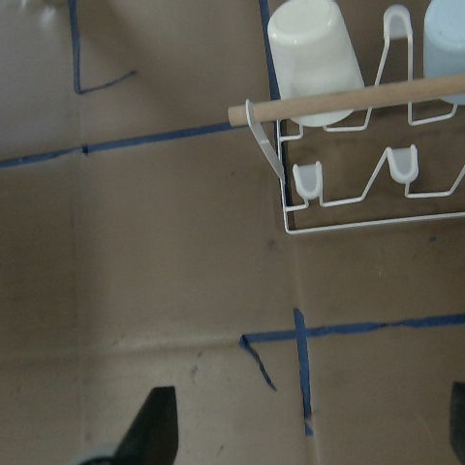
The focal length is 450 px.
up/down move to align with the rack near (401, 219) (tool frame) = Up 4 cm
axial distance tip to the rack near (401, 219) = 31 cm
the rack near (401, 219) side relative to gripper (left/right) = Right
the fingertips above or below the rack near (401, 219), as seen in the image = Below
